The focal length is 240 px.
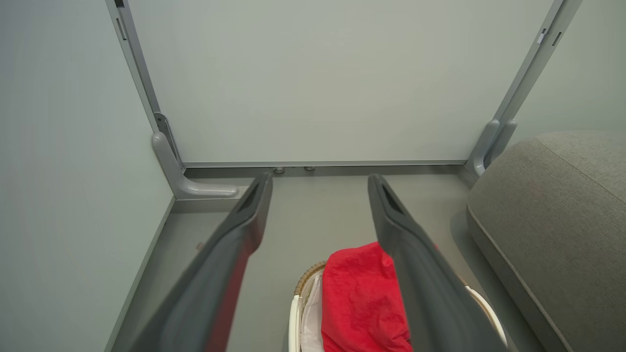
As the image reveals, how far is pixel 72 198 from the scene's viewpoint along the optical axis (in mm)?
290

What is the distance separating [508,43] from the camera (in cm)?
59.0

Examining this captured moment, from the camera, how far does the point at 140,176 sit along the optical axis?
1.456 ft

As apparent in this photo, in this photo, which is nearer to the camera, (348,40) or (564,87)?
(348,40)

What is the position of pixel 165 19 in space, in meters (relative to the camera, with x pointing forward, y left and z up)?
(0.466, 0.300, 0.301)

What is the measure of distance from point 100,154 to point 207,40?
313mm

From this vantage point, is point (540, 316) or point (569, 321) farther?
point (540, 316)

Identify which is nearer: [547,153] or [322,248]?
[547,153]

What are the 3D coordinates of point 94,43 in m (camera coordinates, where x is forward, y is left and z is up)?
(0.323, 0.314, 0.179)

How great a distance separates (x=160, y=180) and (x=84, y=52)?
28.7 centimetres

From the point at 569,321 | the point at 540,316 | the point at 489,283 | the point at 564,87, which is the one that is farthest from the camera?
the point at 564,87

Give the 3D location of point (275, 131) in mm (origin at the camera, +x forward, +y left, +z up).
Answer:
(665, 107, 102)

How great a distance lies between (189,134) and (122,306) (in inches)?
16.17

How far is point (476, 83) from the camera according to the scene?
0.647 meters

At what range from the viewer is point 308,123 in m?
0.661

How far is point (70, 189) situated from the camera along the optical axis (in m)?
0.288

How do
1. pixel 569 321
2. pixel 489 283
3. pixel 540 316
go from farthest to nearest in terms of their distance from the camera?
pixel 489 283 → pixel 540 316 → pixel 569 321

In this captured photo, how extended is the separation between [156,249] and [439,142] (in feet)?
2.812

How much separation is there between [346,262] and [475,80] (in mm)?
612

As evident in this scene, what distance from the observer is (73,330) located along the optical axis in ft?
0.918

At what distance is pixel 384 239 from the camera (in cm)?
8.6

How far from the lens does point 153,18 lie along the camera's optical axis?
0.463m

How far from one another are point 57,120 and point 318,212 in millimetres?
563
